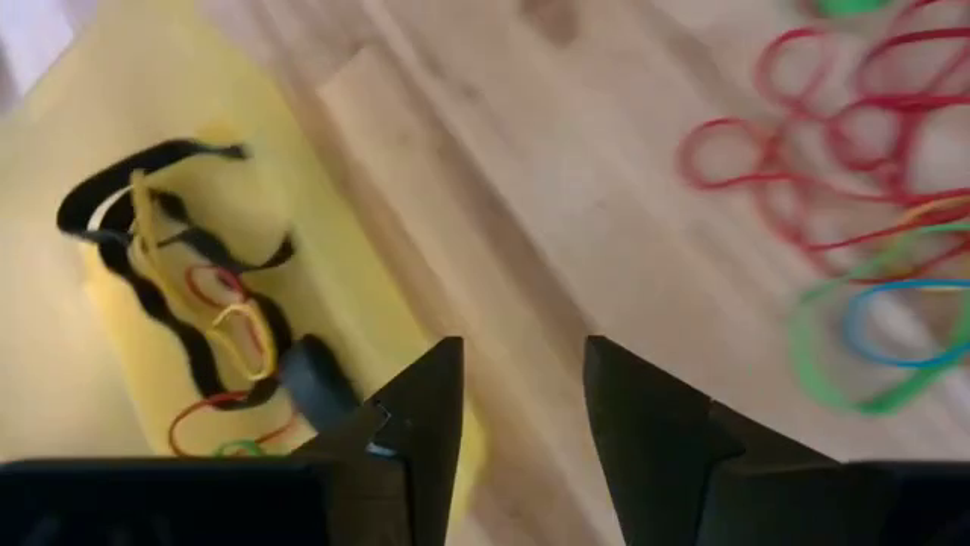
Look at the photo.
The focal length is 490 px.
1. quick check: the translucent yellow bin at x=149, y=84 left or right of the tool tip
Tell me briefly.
Confirmed: left.
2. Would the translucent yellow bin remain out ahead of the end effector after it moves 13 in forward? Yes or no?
No
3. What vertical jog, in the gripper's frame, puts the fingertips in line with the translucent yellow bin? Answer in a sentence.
Move 2.5 in up.
